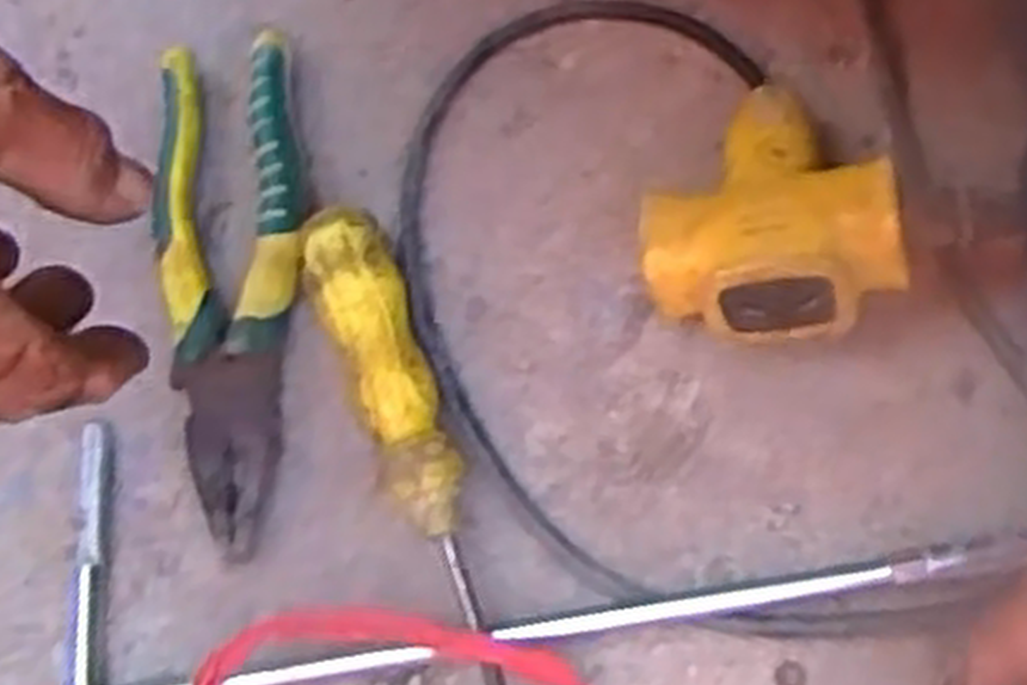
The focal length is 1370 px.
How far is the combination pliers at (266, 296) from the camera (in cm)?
47.0
